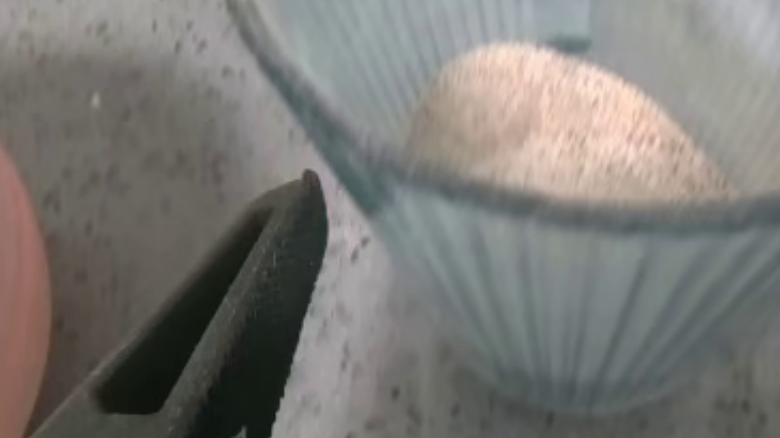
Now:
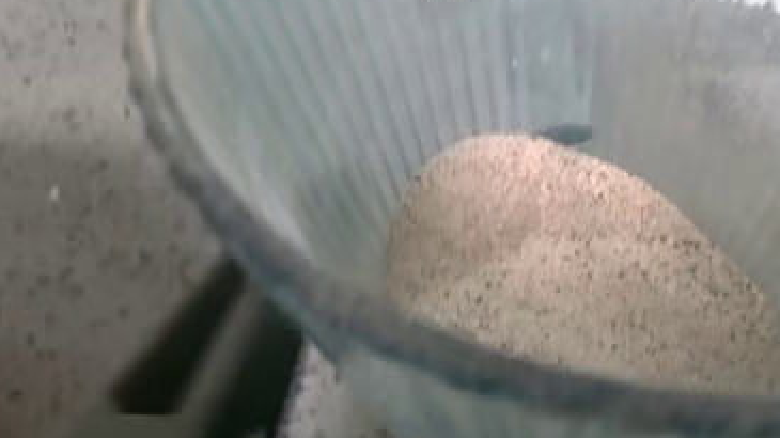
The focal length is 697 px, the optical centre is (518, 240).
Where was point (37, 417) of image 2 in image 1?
[100, 292]
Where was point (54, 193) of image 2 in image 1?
[95, 100]
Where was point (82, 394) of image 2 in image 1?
[136, 273]
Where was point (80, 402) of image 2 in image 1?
[135, 280]
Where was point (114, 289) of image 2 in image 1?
[156, 185]
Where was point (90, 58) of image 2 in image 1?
out of view
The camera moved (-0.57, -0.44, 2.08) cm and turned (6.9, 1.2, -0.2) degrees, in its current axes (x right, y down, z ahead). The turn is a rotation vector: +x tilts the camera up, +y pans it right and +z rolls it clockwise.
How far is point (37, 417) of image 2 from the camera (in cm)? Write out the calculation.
In image 1: (100, 292)
Lens distortion: small
Without the rotation = (100, 292) rotated by (-6.9, -1.2, 0.2) degrees = (72, 377)
Disparity in y = 377 - 417 = -40 px
Pixels from centre = 377 - 240 = 137 px
Depth = (focal length * move down - pixels from centre * move ahead) / disparity = (697 * (-0.44) - 137 * 2.08) / (-40) = (-306.68 - 284.96) / (-40) = -591.64 / (-40) = 14.8 cm
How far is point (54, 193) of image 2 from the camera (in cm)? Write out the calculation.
In image 1: (95, 100)
Lens distortion: small
Without the rotation = (95, 100) rotated by (-6.9, -1.2, 0.2) degrees = (82, 183)
Disparity in x = 82 - 54 = 28 px
Pixels from centre = 82 - 518 = -436 px
Depth = (focal length * move right - pixels from centre * move ahead) / disparity = (697 * (-0.57) - (-436) * 2.08) / 28 = (-397.29 - (-906.88)) / 28 = 509.59 / 28 = 18.2 cm
